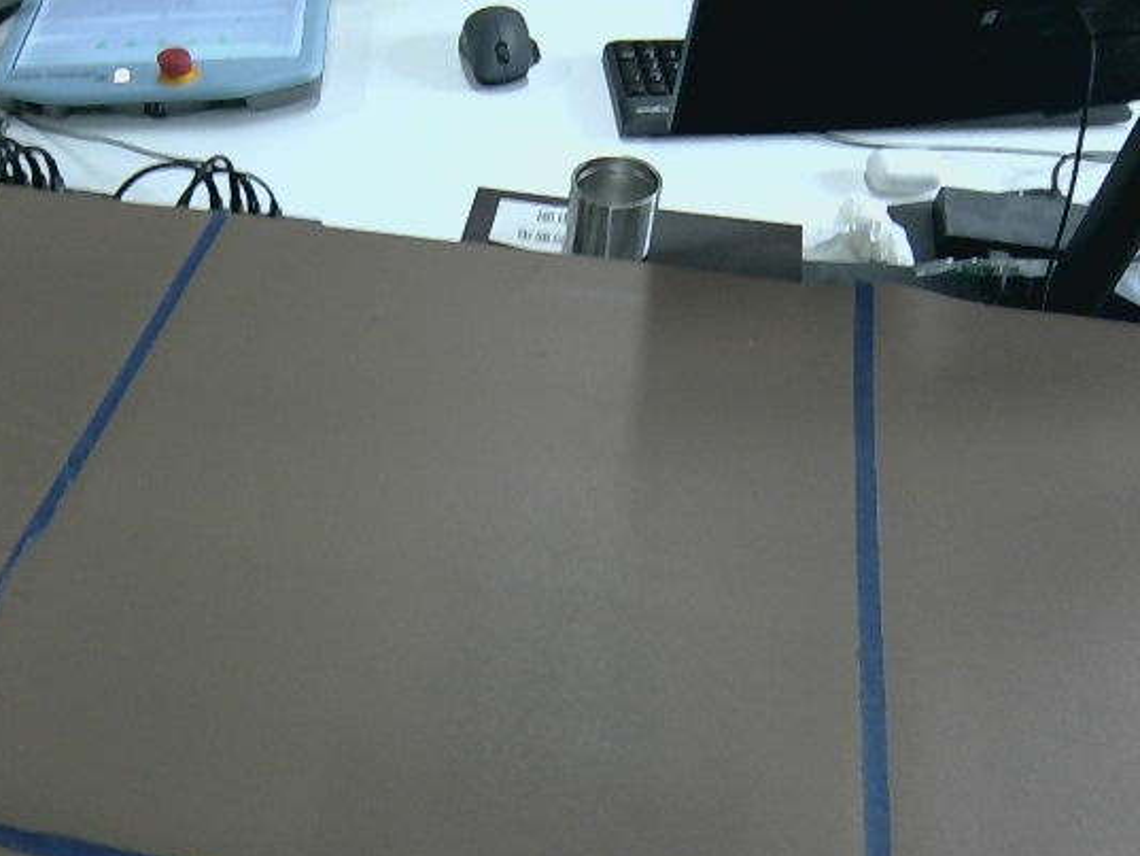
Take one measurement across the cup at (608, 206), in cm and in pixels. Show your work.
Actual span ~ 5.2 cm
Edges: (570, 202), (655, 212)
Apparent span = sqrt((655 - 570)**2 + (212 - 202)**2) = 86 px
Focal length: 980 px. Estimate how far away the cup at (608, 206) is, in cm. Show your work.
Depth = focal length * actual span / apparent span = 980 * 5.2 / 86 = 59.3 cm
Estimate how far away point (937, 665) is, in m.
0.432
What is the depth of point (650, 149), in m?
0.833
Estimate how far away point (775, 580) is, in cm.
45.9
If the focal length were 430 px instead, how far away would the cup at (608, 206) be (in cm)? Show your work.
Depth = focal length * actual span / apparent span = 430 * 5.2 / 86 = 26.0 cm
